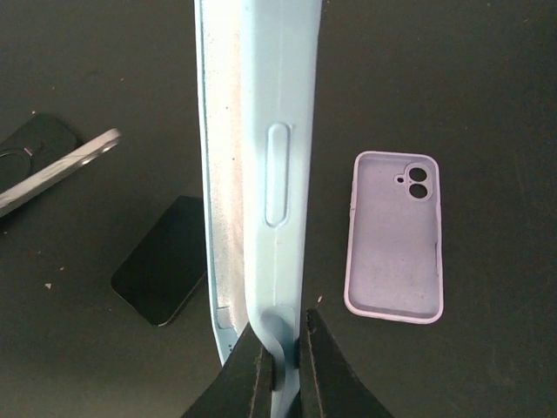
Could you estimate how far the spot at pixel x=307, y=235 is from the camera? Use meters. approx. 0.306 meters
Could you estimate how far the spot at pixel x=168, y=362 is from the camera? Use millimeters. approx. 274 millimeters
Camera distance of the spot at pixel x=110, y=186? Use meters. approx. 0.344 meters
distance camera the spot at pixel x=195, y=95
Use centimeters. approx. 38.2 centimeters
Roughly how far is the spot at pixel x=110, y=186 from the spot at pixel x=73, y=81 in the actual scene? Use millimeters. approx. 167 millimeters
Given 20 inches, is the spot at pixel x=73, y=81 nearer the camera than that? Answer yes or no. yes
